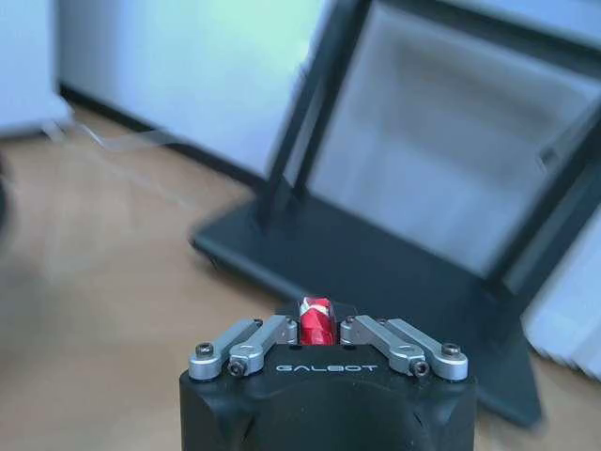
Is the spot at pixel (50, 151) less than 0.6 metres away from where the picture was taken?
No.

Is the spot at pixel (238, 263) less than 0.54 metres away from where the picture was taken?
No.

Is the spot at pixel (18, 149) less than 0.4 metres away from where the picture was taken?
No.

